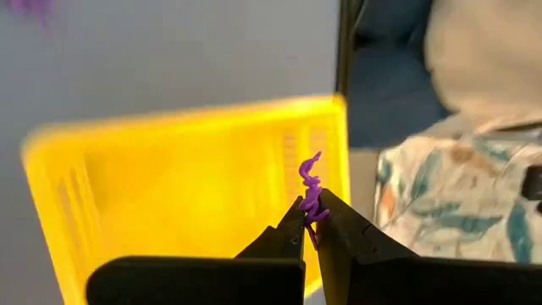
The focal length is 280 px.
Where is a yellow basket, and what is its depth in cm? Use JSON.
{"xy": [169, 186], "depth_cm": 16.4}
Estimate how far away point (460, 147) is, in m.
1.518
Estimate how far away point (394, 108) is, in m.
0.516
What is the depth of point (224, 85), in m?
0.183
